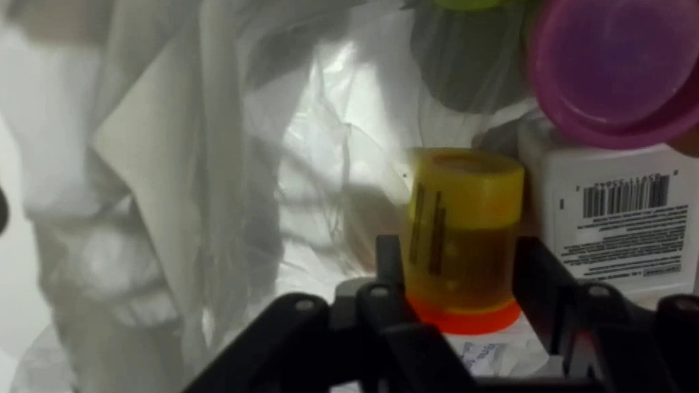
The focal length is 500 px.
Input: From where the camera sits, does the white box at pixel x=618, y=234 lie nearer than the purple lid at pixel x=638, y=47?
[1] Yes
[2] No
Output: [2] No
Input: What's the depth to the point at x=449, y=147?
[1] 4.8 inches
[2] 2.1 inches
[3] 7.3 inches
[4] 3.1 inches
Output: [3] 7.3 inches
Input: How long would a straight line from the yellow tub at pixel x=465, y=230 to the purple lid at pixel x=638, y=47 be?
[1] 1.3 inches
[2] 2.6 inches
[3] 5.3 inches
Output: [2] 2.6 inches
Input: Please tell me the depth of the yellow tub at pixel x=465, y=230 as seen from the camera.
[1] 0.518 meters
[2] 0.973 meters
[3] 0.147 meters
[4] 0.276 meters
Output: [3] 0.147 meters
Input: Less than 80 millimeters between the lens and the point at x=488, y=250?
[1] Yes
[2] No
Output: [2] No
